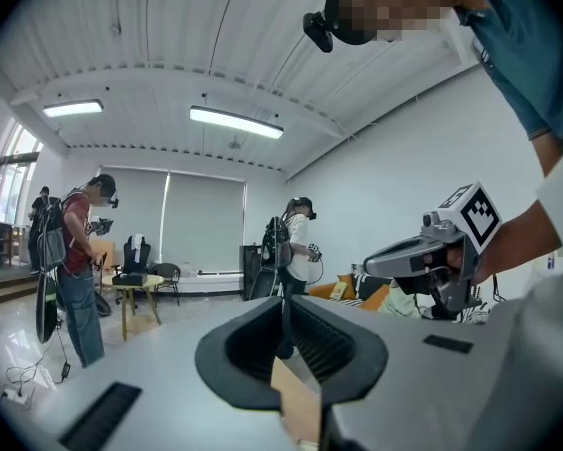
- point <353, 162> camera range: 195.5 cm
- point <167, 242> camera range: 255.5 cm
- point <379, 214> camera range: 162.2 cm
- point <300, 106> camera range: 158.5 cm
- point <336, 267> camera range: 219.0 cm
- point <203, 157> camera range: 276.6 cm
